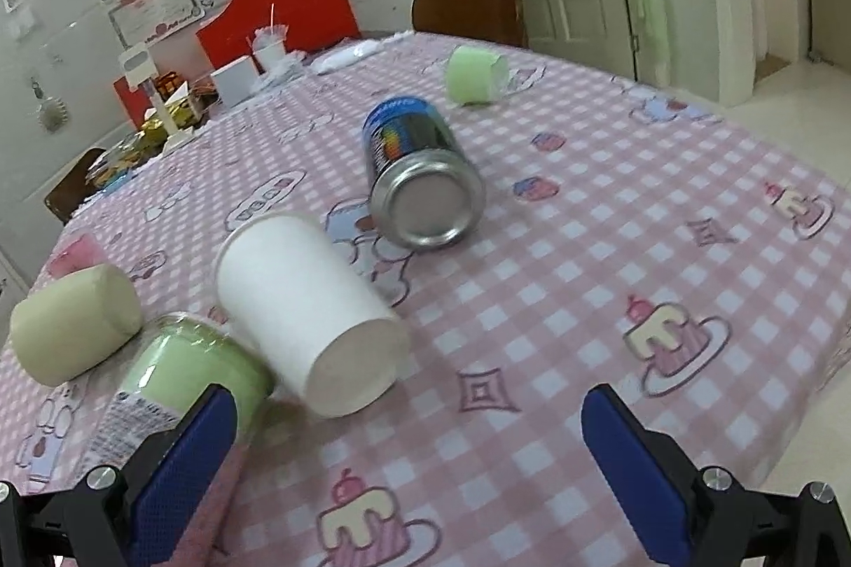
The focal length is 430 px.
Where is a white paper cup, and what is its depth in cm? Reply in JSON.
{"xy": [314, 320], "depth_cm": 16.4}
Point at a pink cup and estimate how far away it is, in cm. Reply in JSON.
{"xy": [85, 251], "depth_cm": 33.5}
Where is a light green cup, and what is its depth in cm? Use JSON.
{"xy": [478, 74], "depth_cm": 37.1}
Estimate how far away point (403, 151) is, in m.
0.225
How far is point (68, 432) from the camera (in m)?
0.234
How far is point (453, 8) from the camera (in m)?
0.835
